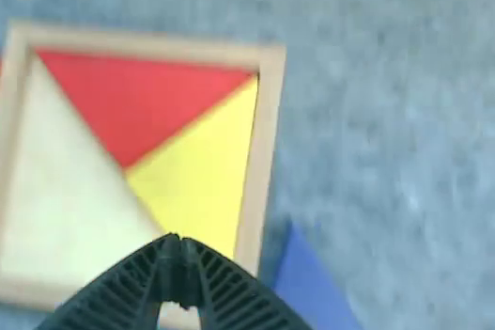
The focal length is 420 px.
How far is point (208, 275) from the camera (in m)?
0.109
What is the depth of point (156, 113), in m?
0.180
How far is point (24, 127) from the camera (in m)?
0.187
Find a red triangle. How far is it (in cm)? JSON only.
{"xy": [135, 102], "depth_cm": 18.1}
